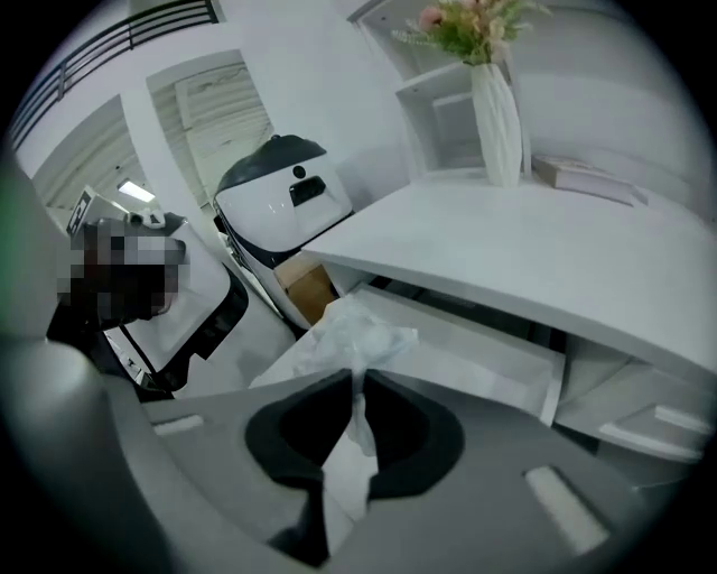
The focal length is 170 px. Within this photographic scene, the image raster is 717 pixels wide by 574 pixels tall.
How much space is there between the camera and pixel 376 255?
18.9 cm

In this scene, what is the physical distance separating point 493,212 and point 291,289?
1.396 feet

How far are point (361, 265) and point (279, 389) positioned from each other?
15.3cm

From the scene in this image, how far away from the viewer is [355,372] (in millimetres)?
105

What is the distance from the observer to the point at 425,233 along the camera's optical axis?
0.191m

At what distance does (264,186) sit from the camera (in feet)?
1.746

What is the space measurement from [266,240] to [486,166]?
0.732 meters

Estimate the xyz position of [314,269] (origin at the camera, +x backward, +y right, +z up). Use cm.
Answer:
(-42.2, -11.3, 4.2)

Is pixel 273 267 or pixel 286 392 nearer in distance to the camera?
pixel 286 392

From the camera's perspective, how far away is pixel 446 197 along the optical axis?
26.1cm

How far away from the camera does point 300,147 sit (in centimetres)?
57.4

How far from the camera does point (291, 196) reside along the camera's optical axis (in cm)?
59.6

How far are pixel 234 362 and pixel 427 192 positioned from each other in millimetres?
865

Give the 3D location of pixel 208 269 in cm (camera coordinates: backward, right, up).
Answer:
(-52.1, -57.1, 6.3)

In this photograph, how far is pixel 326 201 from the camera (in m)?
0.714

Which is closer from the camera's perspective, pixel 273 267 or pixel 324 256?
pixel 324 256

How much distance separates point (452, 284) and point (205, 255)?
0.790 m

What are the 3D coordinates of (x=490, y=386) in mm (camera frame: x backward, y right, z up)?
(-152, 156, -119)

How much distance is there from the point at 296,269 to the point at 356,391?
386 millimetres

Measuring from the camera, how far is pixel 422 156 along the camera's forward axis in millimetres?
408

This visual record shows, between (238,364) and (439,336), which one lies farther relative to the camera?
(238,364)

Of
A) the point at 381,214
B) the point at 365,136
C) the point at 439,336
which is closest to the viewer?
the point at 439,336

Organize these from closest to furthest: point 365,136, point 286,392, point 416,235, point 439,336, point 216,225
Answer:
point 286,392
point 416,235
point 439,336
point 365,136
point 216,225
